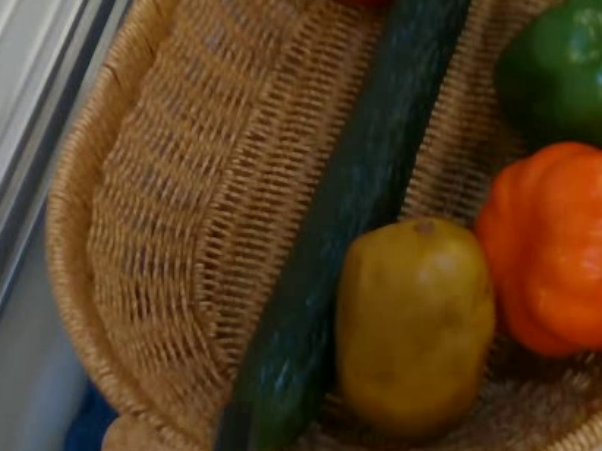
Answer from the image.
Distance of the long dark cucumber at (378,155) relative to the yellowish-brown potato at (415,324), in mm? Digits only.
94
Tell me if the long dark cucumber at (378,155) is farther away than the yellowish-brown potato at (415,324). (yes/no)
yes
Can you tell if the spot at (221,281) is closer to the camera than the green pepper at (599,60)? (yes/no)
no
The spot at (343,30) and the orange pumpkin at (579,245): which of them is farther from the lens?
spot at (343,30)
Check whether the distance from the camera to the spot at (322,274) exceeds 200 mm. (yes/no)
yes
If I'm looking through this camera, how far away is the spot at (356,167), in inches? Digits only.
15.0
